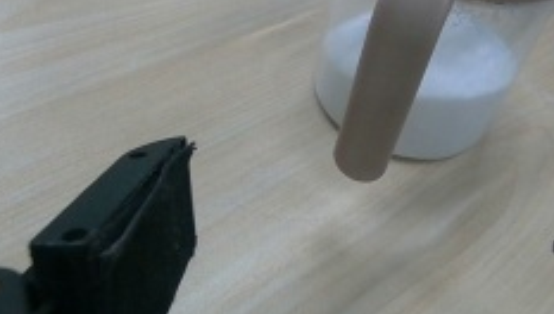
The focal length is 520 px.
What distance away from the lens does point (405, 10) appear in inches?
4.99

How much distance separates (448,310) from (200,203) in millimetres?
91

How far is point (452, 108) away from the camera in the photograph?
0.18 metres

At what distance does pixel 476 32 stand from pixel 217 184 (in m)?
0.10

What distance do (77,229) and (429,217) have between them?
0.472 feet

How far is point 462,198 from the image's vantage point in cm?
19.5

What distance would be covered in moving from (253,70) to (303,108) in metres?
0.03

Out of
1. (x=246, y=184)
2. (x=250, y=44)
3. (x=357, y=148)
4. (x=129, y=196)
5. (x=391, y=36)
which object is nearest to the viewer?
(x=129, y=196)

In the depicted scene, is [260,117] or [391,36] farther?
[260,117]

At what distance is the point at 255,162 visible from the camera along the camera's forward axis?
199mm

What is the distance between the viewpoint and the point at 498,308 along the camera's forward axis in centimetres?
16.7

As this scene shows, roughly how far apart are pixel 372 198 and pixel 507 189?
58mm

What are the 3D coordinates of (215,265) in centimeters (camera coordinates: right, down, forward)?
(-1.9, 3.4, 17.0)

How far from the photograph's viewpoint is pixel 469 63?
0.17 metres

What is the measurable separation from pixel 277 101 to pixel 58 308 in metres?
0.16

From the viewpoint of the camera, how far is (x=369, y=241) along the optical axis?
18.0 cm

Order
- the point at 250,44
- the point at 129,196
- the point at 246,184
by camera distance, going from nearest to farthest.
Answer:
the point at 129,196 < the point at 246,184 < the point at 250,44

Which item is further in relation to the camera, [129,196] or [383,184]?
[383,184]

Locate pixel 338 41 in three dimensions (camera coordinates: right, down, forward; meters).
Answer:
(0.023, -0.043, 0.191)

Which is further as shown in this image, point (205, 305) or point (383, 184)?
point (383, 184)

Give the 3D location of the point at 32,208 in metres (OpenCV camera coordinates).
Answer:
(-0.079, 0.016, 0.178)

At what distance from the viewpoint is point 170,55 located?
233 mm

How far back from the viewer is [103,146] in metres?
0.20
